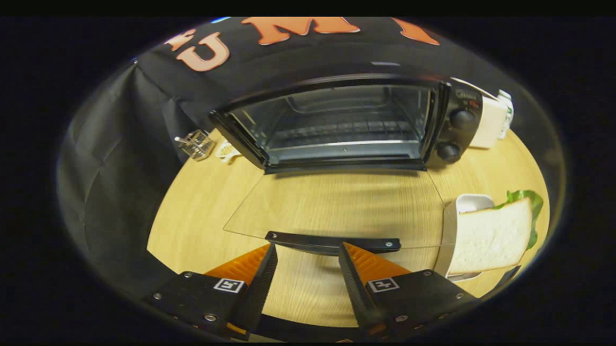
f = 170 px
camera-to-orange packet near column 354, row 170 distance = not in view
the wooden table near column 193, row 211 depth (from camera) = 0.416 m
